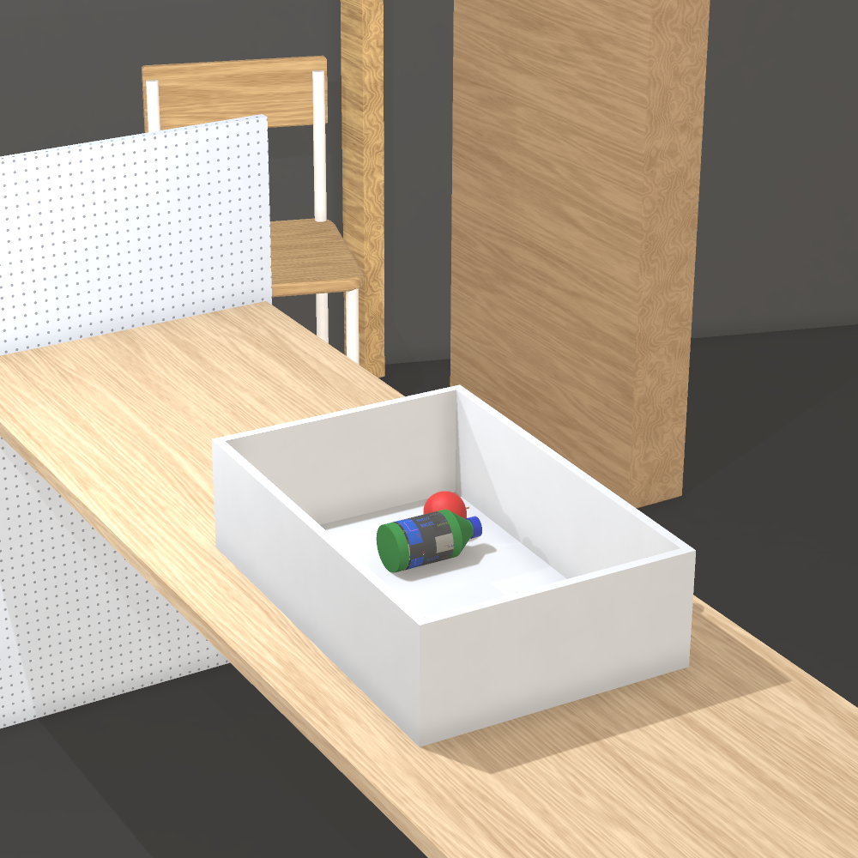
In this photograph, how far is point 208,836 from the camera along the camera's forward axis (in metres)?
3.851

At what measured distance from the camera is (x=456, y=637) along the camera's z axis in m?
2.731

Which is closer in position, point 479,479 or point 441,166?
point 479,479

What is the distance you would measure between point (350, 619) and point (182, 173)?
130.7cm

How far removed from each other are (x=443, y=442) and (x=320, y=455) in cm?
20.4

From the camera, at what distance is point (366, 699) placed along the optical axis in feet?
9.403

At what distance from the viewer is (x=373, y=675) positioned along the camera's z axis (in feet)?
9.328

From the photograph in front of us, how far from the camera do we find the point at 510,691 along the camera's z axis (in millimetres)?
2806

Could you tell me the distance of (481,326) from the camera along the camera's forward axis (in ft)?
17.558

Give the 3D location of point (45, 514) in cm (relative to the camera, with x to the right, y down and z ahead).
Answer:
(-68.2, 15.2, 404.2)

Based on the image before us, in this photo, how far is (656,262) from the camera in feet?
15.607

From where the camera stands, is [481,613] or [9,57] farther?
[9,57]

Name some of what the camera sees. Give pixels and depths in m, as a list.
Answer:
- bottle (425, 539): 3.147 m

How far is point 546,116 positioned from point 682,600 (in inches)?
87.25

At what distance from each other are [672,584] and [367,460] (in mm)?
601

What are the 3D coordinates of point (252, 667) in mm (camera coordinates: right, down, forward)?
(-228, 310, 2940)

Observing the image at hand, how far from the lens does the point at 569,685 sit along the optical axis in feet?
9.355

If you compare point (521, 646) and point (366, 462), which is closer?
point (521, 646)
